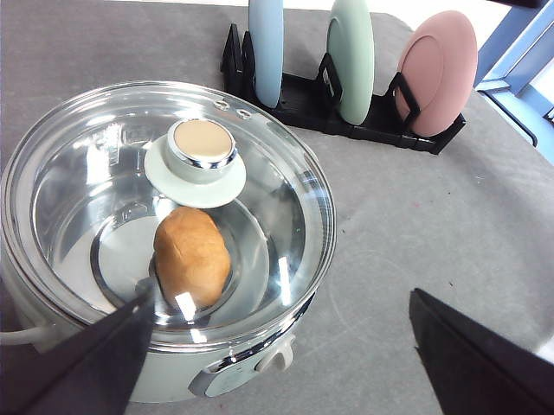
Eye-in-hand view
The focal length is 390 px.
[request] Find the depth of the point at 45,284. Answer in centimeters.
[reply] 23.5 cm
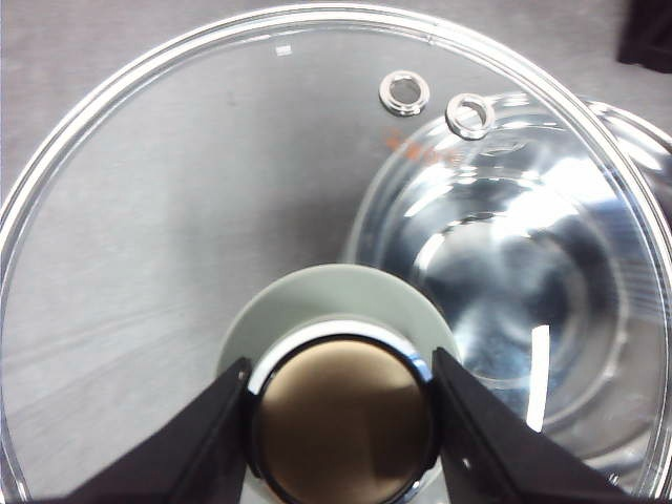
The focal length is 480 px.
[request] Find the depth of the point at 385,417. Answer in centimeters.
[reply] 10.3 cm
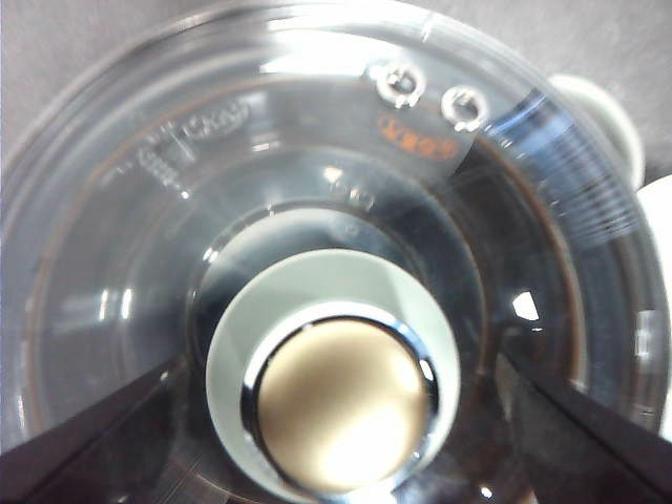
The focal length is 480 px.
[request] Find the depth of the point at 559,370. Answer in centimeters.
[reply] 20.8 cm
